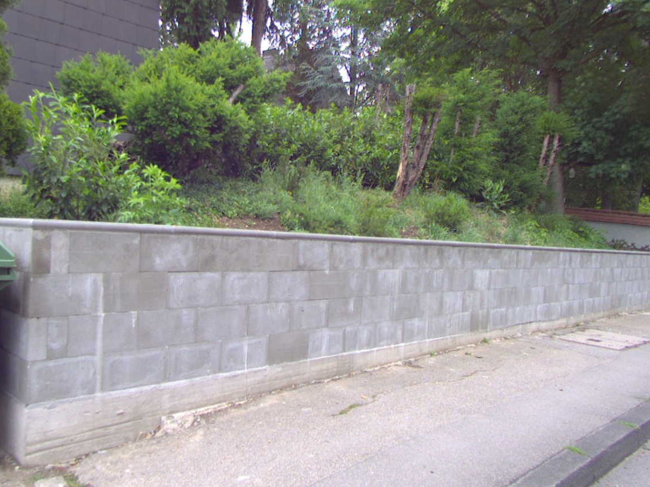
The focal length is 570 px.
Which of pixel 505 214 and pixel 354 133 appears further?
pixel 505 214

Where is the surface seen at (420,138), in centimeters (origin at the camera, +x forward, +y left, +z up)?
(1079, -169, 184)

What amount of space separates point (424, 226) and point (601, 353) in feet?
9.69

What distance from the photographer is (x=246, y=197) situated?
7226mm

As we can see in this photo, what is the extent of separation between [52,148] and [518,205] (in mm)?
11707

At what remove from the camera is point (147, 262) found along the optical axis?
3.66 m

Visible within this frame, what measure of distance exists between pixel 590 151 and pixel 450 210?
1103 cm

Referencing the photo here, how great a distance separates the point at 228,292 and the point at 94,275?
1.11m

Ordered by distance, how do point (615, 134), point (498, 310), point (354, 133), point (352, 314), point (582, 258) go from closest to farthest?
point (352, 314) → point (498, 310) → point (582, 258) → point (354, 133) → point (615, 134)

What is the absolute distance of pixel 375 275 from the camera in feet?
18.6

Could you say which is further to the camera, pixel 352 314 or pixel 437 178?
pixel 437 178

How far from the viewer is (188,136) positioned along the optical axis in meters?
6.09

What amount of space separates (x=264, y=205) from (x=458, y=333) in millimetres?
2738

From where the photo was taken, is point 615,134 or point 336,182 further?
point 615,134

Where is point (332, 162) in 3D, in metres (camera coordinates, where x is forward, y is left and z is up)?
(10.49, -0.11, 1.42)

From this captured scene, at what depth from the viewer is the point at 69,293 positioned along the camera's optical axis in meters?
3.25

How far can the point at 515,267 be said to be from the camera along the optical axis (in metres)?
8.10

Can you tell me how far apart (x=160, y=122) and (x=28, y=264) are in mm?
3252

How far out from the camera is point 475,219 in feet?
37.5

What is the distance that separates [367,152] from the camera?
1164 centimetres

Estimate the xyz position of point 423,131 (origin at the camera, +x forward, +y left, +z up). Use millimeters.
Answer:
(10713, -1744, 1958)

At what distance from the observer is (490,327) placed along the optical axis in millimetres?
7621

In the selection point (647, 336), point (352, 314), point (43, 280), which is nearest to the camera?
point (43, 280)
